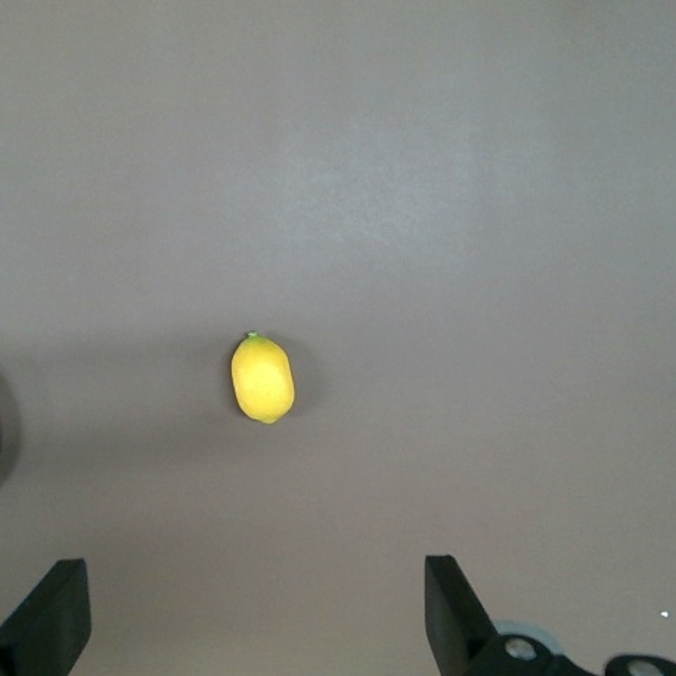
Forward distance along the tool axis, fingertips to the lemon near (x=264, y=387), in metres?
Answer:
0.388
